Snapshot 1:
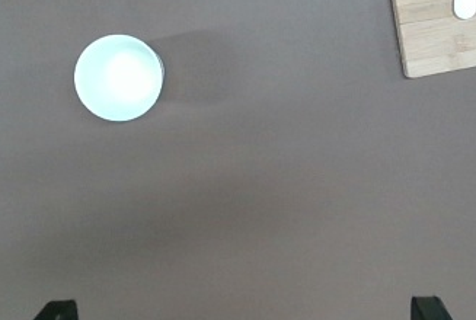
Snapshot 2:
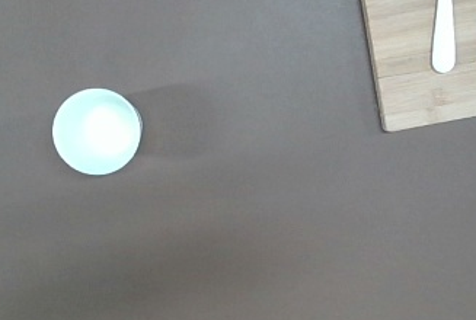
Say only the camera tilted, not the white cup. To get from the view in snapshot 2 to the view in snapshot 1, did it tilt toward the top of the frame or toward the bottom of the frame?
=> Toward the bottom of the frame
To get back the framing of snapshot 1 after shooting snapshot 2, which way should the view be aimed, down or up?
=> Down
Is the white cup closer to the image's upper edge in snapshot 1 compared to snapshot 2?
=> Yes
